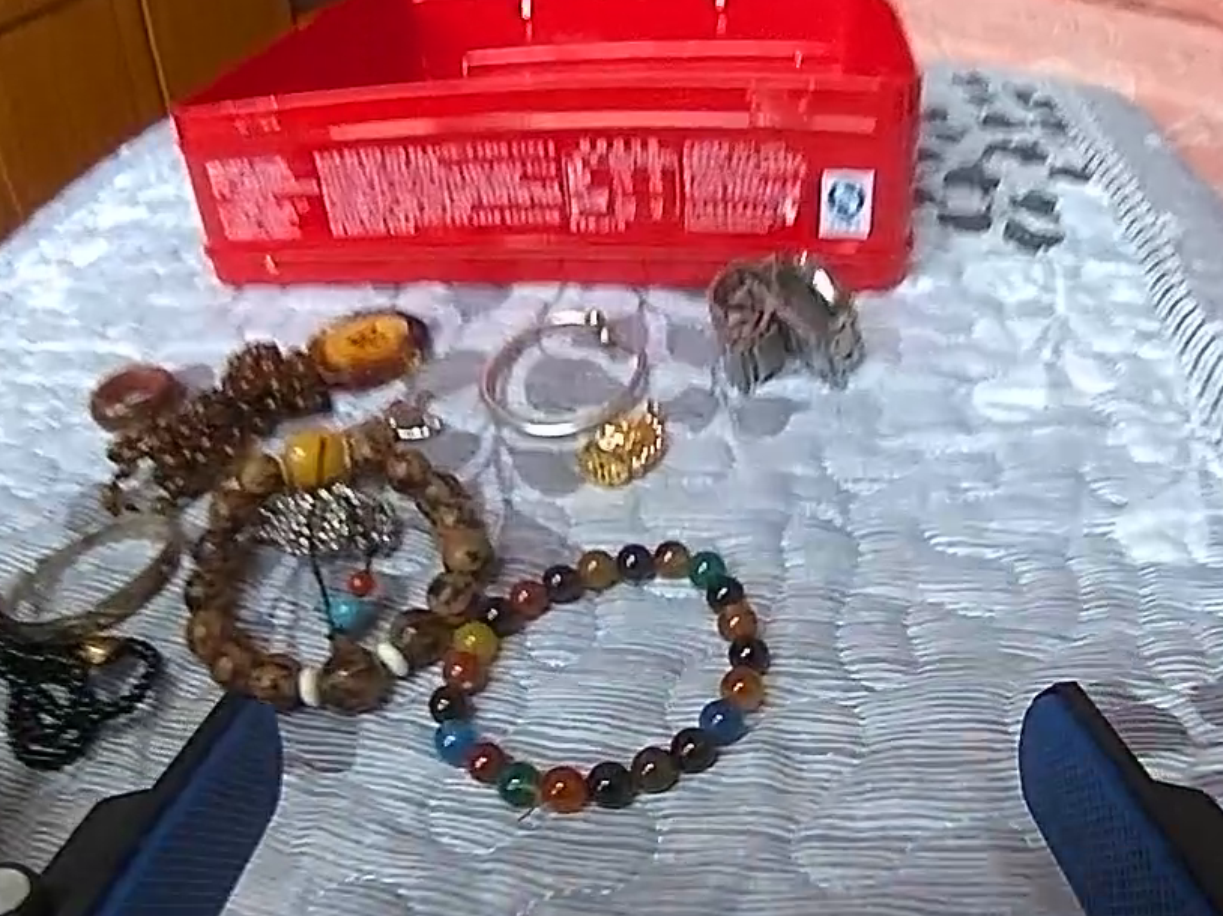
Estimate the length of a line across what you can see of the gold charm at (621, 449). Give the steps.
True size ≈ 2.4 cm
Edges: (580, 470), (666, 427)
Apparent size = √((666 - 580)² + (470 - 427)²) = 96 px
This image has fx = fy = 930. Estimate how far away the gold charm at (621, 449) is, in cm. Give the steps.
Distance = focal length · true size / apparent size = 930 · 2.4 / 96 = 23.2 cm
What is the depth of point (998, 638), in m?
0.175
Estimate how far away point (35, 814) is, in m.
0.146
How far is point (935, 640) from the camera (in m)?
0.176
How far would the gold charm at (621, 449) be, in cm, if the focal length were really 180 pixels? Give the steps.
Distance = focal length · true size / apparent size = 180 · 2.4 / 96 = 4.5 cm
